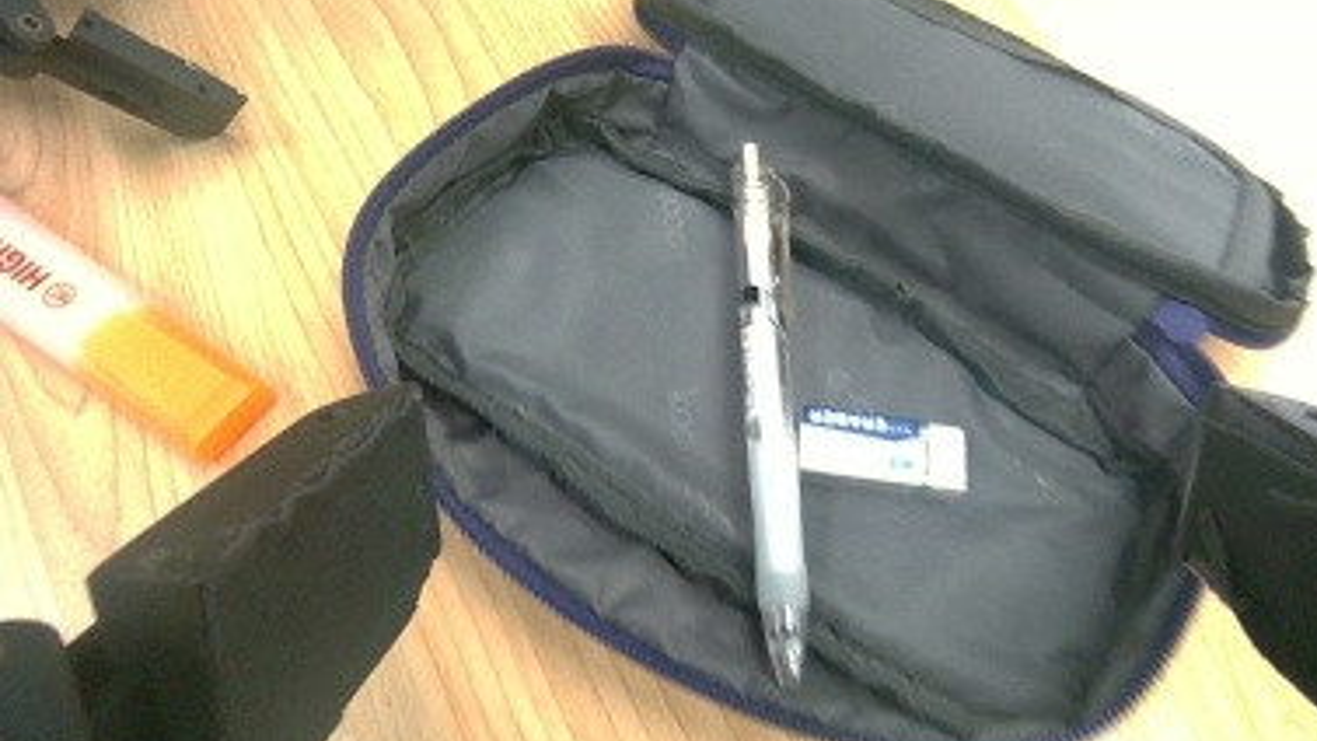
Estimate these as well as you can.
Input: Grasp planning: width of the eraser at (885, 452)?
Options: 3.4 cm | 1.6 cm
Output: 1.6 cm
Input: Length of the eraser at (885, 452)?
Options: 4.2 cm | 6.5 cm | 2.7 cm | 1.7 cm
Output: 4.2 cm
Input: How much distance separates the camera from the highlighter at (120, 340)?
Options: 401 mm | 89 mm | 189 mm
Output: 189 mm
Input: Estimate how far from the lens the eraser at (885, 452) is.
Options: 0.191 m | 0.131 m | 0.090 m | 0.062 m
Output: 0.191 m
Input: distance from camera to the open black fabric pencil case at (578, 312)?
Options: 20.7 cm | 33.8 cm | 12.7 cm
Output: 20.7 cm
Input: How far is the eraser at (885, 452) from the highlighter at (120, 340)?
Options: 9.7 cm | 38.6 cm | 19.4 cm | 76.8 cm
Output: 19.4 cm
